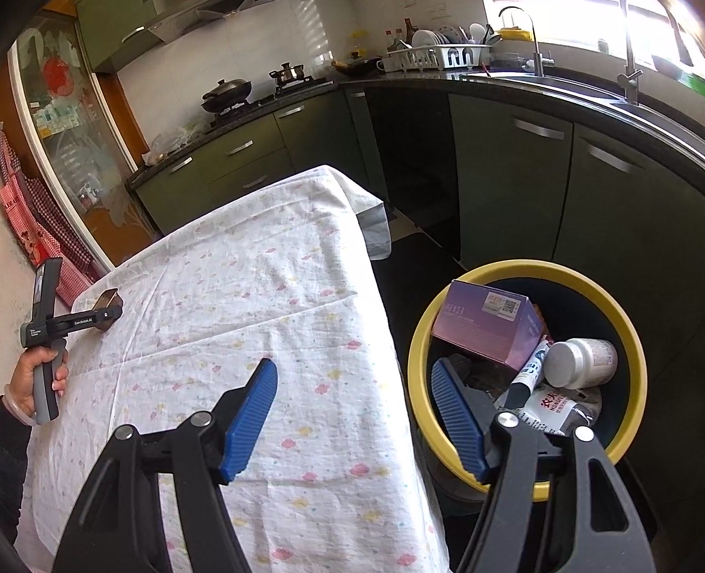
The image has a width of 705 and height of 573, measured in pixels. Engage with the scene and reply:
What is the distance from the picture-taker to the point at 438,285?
1080mm

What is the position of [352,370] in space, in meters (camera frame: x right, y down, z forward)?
(0.000, 0.055, 0.180)

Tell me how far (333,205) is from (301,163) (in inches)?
49.68

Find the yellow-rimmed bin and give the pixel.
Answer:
(633, 341)

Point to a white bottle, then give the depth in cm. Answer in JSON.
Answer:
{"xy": [580, 362], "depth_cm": 16.9}

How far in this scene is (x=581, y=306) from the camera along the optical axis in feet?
0.73

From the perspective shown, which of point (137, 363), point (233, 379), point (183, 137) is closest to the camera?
point (233, 379)

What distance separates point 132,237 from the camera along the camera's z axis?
1063 mm

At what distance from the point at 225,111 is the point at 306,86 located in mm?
501

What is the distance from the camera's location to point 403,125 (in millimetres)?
931

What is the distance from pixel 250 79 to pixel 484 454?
2.06 meters

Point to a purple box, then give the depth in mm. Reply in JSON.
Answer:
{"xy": [486, 323], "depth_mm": 200}

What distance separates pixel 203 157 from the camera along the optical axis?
1.21 m

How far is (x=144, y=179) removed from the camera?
1.13 m

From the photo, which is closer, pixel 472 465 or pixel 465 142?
pixel 472 465

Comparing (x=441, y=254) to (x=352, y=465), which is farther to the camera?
(x=441, y=254)

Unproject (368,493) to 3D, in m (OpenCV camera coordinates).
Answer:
(0.008, 0.111, 0.122)

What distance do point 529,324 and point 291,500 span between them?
0.21 metres

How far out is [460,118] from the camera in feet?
2.07

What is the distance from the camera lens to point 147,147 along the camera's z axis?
1.39 meters
